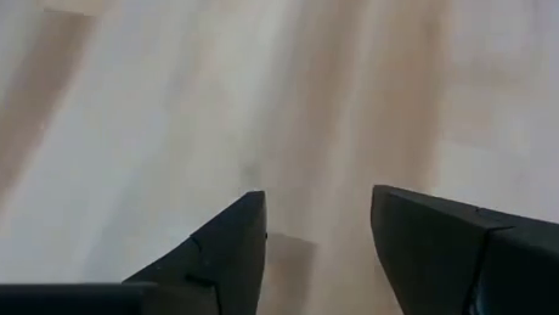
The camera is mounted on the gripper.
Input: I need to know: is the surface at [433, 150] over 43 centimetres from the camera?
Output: no
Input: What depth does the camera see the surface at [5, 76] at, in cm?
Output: 18.2 centimetres
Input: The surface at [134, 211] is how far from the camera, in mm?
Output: 163 millimetres
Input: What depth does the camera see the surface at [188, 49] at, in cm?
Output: 19.2 centimetres
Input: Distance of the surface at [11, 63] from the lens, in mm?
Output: 184 millimetres
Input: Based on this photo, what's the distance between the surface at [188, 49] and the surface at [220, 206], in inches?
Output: 3.2 inches
